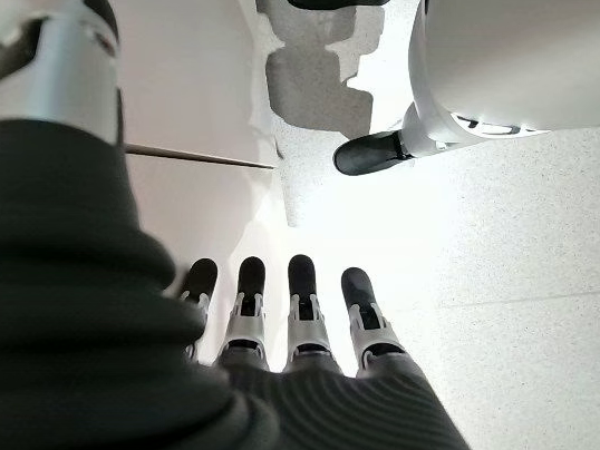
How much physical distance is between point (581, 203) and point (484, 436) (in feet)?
1.497

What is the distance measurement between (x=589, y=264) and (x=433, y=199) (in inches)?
11.52

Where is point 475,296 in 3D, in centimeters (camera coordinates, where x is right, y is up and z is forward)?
(31.1, -12.9, 63.4)

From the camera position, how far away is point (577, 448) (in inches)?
26.24

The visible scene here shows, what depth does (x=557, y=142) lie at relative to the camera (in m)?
0.612

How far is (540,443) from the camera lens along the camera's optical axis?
66.5 centimetres

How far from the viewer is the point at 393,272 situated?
0.624 m

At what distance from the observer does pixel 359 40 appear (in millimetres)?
582

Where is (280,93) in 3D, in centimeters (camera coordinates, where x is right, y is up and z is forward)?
(-3.5, 23.3, 58.2)

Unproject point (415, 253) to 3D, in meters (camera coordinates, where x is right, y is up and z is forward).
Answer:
(0.205, -0.051, 0.623)

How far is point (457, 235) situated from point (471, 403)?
1.037 ft

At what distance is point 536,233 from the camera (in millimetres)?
627

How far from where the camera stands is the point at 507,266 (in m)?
0.631

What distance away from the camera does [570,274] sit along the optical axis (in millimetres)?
635

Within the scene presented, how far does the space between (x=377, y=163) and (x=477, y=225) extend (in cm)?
21.6

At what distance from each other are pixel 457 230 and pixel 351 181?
205 millimetres

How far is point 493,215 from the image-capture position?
62.2 cm

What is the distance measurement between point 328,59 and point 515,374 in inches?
25.95
